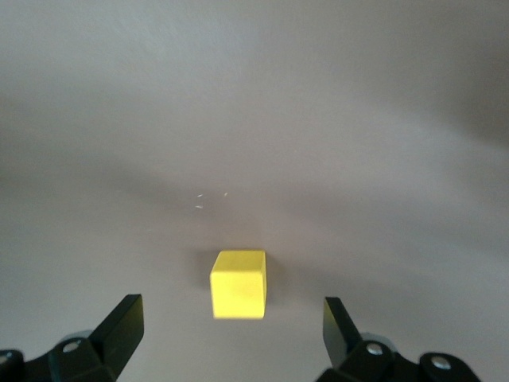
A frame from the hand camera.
the block at 237,274 aperture needed (cm) ... 5
